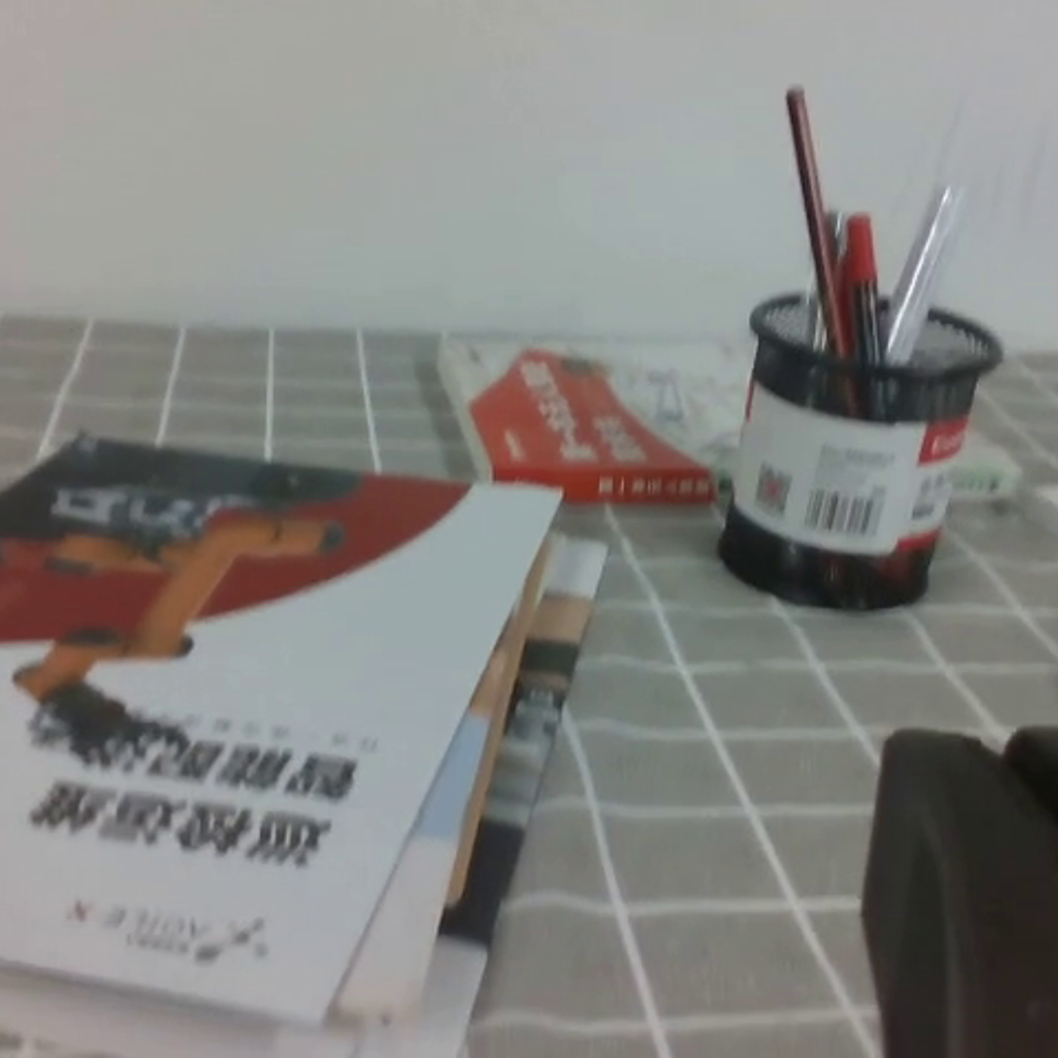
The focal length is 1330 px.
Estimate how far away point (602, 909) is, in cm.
35.5
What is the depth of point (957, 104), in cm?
73.7
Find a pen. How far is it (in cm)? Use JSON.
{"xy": [915, 287], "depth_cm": 49.7}
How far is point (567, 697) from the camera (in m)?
0.45
